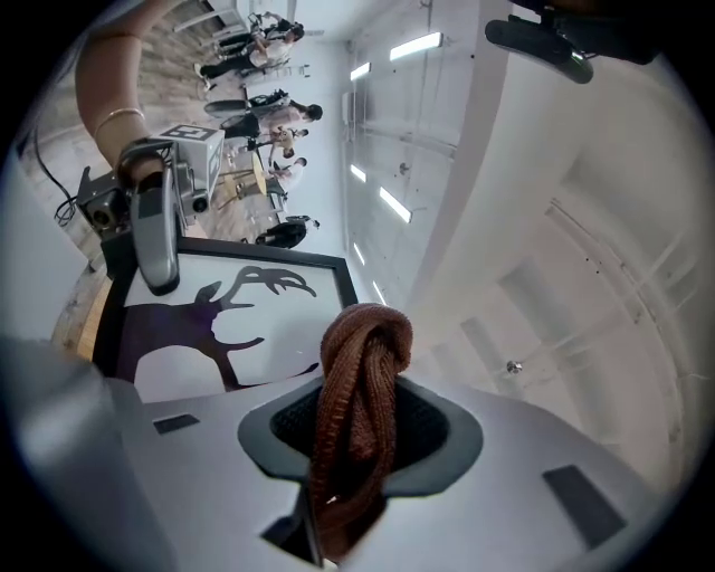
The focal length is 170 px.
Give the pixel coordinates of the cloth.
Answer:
[358, 403]

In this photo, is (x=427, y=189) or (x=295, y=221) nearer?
(x=295, y=221)

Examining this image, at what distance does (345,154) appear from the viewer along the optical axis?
5.029 meters

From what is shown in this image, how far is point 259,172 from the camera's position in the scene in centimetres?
186.8

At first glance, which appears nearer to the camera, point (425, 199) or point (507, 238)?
point (507, 238)

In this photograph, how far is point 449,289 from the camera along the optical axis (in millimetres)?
1799

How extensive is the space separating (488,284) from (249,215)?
472.6cm

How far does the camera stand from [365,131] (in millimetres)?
4060

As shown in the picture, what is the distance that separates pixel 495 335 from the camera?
2464 mm

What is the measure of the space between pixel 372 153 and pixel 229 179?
14.166 feet

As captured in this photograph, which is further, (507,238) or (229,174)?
(229,174)

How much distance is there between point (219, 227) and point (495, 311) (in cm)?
448.3

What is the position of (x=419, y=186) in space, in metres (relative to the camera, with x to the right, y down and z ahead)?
(1.262, -2.267, 3.277)

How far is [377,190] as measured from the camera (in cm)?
499.5

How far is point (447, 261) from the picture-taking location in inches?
52.62

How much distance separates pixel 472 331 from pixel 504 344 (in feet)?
2.407

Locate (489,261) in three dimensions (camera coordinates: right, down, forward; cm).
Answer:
(140.4, -30.5, 159.6)

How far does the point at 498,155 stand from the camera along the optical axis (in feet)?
2.171
